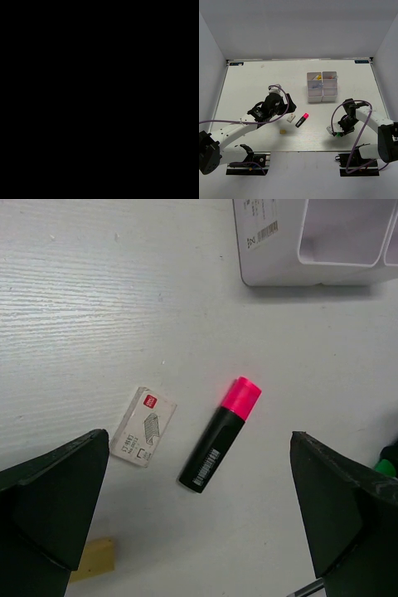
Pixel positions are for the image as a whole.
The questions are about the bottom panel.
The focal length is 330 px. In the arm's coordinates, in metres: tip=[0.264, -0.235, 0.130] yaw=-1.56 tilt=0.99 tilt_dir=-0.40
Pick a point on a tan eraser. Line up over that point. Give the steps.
Tan eraser: at (95, 557)
Where the gripper would land: (131, 422)
Offset right in the image ≈ -0.024 m
Offset up in the image ≈ -0.097 m
Image right, in the arm's axes = (cos(yaw), sin(yaw)) = (cos(-1.56), sin(-1.56)) = (0.011, -1.000)
Image up, in the arm's axes = (-sin(yaw), cos(yaw)) = (1.000, 0.011)
Move = offset right * image right + offset up * image up = -0.024 * (0.011, -1.000) + (-0.097) * (1.000, 0.011) = (-0.097, 0.023) m
New position = tip + move = (0.264, -0.235) + (-0.097, 0.023) = (0.167, -0.212) m
Distance to move = sqrt((-0.097)^2 + 0.023^2) = 0.100 m
Already lined up (within 0.02 m)? 0.100 >= 0.02, so no
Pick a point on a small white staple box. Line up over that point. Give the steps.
Small white staple box: at (142, 437)
Where the gripper would land: (131, 422)
Offset right in the image ≈ 0.009 m
Offset up in the image ≈ -0.011 m
Image right, in the arm's axes = (cos(yaw), sin(yaw)) = (cos(-1.56), sin(-1.56)) = (0.011, -1.000)
Image up, in the arm's axes = (-sin(yaw), cos(yaw)) = (1.000, 0.011)
Move = offset right * image right + offset up * image up = 0.009 * (0.011, -1.000) + (-0.011) * (1.000, 0.011) = (-0.011, -0.009) m
New position = tip + move = (0.264, -0.235) + (-0.011, -0.009) = (0.253, -0.244) m
Distance to move = sqrt((-0.011)^2 + (-0.009)^2) = 0.014 m
Already lined up (within 0.02 m)? 0.014 < 0.02, so yes
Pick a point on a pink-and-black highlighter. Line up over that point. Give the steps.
Pink-and-black highlighter: at (220, 446)
Where the gripper would land: (131, 422)
Offset right in the image ≈ 0.076 m
Offset up in the image ≈ -0.023 m
Image right, in the arm's axes = (cos(yaw), sin(yaw)) = (cos(-1.56), sin(-1.56)) = (0.011, -1.000)
Image up, in the arm's axes = (-sin(yaw), cos(yaw)) = (1.000, 0.011)
Move = offset right * image right + offset up * image up = 0.076 * (0.011, -1.000) + (-0.023) * (1.000, 0.011) = (-0.022, -0.076) m
New position = tip + move = (0.264, -0.235) + (-0.022, -0.076) = (0.242, -0.311) m
Distance to move = sqrt((-0.022)^2 + (-0.076)^2) = 0.079 m
Already lined up (within 0.02 m)? 0.079 >= 0.02, so no
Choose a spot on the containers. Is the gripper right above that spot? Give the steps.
Containers: at (282, 269)
Where the gripper would land: (131, 422)
Offset right in the image ≈ 0.107 m
Offset up in the image ≈ 0.118 m
Image right, in the arm's axes = (cos(yaw), sin(yaw)) = (cos(-1.56), sin(-1.56)) = (0.011, -1.000)
Image up, in the arm's axes = (-sin(yaw), cos(yaw)) = (1.000, 0.011)
Move = offset right * image right + offset up * image up = 0.107 * (0.011, -1.000) + 0.118 * (1.000, 0.011) = (0.119, -0.106) m
New position = tip + move = (0.264, -0.235) + (0.119, -0.106) = (0.383, -0.341) m
Distance to move = sqrt(0.119^2 + (-0.106)^2) = 0.159 m
Lined up (within 0.02 m)? 0.159 >= 0.02, so no
